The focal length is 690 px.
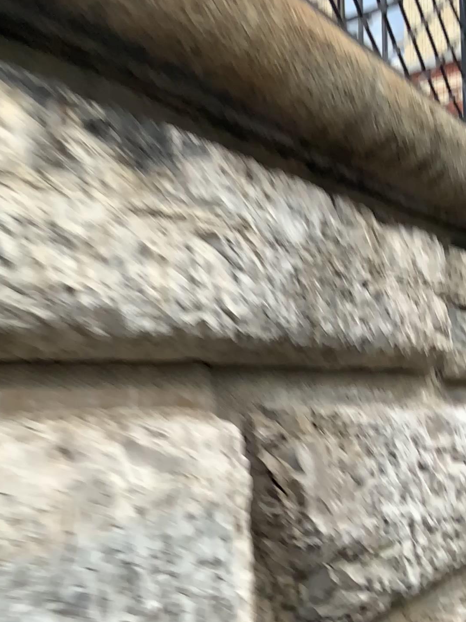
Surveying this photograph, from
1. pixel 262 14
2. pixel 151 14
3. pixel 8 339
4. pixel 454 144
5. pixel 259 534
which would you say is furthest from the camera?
pixel 454 144

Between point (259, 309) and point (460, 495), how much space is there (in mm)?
775

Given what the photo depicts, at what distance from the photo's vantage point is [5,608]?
67 centimetres

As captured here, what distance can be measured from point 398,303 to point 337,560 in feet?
1.76

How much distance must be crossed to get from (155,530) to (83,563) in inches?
4.2

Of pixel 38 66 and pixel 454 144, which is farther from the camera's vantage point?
pixel 454 144

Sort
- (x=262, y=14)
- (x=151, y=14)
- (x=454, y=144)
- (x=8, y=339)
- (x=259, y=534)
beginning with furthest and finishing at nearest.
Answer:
(x=454, y=144) → (x=259, y=534) → (x=262, y=14) → (x=151, y=14) → (x=8, y=339)

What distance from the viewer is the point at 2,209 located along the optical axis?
2.35 feet

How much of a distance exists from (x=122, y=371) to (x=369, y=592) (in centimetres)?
60

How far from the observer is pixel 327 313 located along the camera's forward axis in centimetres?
122

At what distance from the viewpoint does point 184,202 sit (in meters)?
0.94

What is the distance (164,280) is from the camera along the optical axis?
2.94ft

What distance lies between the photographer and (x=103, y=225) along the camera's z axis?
82 cm

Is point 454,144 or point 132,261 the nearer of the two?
point 132,261

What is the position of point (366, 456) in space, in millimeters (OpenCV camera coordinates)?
(244, 265, 1285)

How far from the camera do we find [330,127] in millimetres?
1212

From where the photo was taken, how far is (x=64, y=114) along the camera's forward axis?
2.64 feet

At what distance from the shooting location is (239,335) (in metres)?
1.03

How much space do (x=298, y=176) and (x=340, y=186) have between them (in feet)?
0.46

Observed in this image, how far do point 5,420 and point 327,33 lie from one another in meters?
0.76

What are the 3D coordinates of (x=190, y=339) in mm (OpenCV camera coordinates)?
(-58, 38, 957)

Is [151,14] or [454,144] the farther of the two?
[454,144]

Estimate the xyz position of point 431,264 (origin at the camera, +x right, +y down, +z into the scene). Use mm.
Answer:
(463, -109, 1609)
